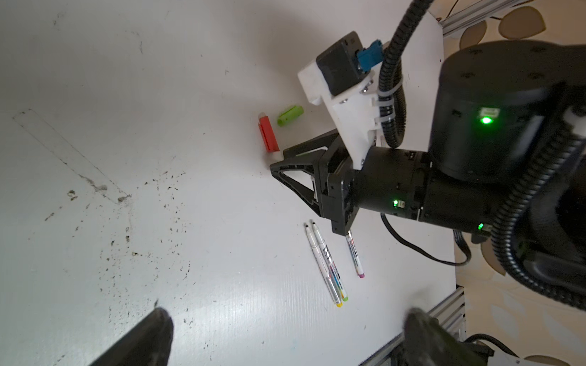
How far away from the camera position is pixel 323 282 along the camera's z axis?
13.04 inches

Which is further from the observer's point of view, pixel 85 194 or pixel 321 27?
pixel 321 27

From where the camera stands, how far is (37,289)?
16.0 centimetres

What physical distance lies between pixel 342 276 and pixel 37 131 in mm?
360

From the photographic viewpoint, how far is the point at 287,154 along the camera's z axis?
0.901 ft

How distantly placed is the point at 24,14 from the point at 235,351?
1.035 ft

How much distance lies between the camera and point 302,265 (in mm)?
310

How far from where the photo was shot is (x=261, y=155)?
0.280m

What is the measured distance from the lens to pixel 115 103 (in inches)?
7.65

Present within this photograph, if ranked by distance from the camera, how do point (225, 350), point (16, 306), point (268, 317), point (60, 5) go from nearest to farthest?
1. point (16, 306)
2. point (60, 5)
3. point (225, 350)
4. point (268, 317)

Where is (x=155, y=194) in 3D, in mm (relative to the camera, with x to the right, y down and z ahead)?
(-122, 10, 208)

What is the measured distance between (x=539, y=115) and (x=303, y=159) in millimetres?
161

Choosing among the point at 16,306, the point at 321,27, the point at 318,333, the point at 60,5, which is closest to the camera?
the point at 16,306

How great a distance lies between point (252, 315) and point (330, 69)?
24.2cm

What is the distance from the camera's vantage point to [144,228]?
0.202 meters

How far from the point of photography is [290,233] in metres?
0.300

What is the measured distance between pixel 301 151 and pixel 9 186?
0.236 metres

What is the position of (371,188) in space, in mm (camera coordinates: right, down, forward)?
(69, 4, 209)

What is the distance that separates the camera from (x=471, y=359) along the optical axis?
68 mm

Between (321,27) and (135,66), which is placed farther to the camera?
(321,27)

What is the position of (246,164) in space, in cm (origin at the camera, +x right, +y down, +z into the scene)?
(-5.3, -1.9, 26.6)

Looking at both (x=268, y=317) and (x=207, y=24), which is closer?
(x=207, y=24)

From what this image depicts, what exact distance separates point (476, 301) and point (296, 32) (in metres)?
0.775
